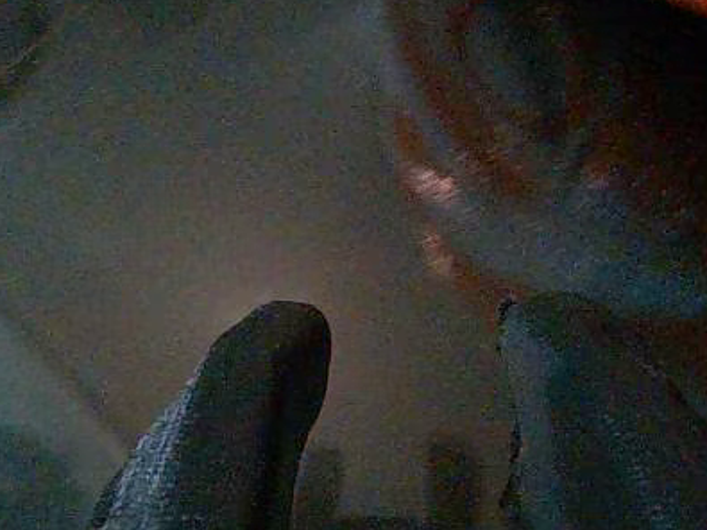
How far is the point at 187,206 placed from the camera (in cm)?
18.1

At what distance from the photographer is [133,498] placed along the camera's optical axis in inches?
2.52

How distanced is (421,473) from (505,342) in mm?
57

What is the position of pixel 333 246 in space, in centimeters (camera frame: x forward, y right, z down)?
(17.7, -0.5, -0.5)

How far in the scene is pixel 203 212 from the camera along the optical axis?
181mm

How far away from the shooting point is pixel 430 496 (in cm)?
14.5

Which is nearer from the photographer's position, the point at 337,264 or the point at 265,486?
the point at 265,486

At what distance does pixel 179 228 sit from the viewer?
0.178m

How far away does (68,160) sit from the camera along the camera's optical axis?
0.611 ft

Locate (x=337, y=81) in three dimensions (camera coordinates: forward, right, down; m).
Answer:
(0.200, -0.004, -0.051)

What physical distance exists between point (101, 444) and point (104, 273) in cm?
4.2

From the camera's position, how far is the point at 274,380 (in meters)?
0.077

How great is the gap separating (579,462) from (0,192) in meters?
0.158

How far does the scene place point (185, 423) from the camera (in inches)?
2.73

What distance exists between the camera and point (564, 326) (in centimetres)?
8.5

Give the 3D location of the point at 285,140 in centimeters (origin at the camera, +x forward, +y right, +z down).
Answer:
(19.1, -1.8, -3.3)

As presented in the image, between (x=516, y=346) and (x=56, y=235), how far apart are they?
124 millimetres

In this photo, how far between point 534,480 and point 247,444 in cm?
3.8

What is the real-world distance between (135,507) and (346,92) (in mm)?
153

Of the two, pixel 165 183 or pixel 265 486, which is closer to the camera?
pixel 265 486
